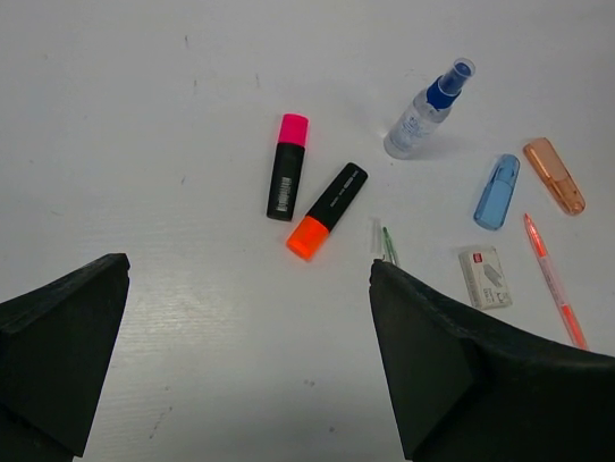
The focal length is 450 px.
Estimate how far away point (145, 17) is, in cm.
46.5
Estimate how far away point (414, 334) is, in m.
0.103
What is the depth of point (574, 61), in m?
0.506
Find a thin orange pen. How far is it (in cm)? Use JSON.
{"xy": [545, 263], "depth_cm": 42.3}
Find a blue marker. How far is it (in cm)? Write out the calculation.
Location: (493, 208)
Edges: (485, 187), (511, 196)
Apparent size = sqrt((511 - 485)**2 + (196 - 187)**2) = 28 px
Physical size ~ 2.6 cm
Depth = focal length * physical size / apparent size = 450 * 2.6 / 28 = 41.8 cm
